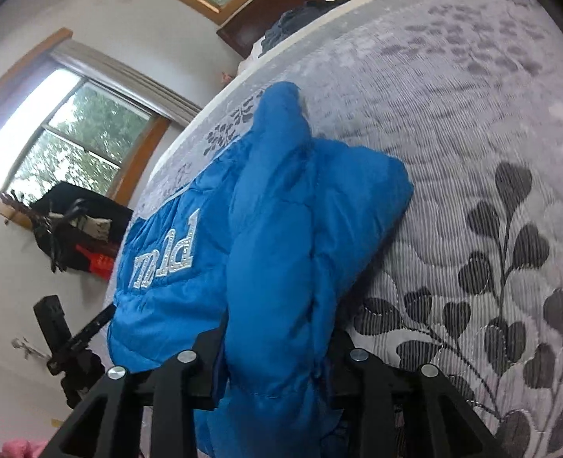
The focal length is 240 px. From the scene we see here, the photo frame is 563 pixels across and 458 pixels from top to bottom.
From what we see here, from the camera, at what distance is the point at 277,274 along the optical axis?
9.1 centimetres

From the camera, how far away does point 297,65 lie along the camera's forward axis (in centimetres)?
33.7

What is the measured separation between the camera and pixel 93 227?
110.5 cm

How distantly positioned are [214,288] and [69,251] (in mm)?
1512

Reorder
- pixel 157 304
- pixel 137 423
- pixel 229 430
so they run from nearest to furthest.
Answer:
pixel 137 423, pixel 229 430, pixel 157 304

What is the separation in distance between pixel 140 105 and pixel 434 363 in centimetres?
262.0

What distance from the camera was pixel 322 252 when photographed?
3.95 inches

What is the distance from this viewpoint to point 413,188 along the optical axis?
4.88 inches

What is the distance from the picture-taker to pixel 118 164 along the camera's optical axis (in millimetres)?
1672

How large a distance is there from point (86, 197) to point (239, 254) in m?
1.546

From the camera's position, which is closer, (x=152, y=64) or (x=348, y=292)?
(x=348, y=292)

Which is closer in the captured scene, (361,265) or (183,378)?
(183,378)

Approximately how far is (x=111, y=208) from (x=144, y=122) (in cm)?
119.3

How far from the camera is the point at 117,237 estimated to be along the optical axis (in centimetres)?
126.7

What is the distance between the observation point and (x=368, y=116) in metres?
0.175

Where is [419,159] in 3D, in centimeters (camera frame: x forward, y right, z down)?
(12.8, 8.6, -4.5)

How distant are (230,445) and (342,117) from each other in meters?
0.244

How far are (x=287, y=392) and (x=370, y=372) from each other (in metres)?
0.033

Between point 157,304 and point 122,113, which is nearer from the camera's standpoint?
point 157,304

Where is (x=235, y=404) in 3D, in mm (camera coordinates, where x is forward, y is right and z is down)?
(78, -19, 72)

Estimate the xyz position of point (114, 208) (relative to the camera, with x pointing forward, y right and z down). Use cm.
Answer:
(125.2, -105.2, -14.9)

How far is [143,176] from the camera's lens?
5.699 ft

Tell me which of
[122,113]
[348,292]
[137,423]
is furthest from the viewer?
[122,113]
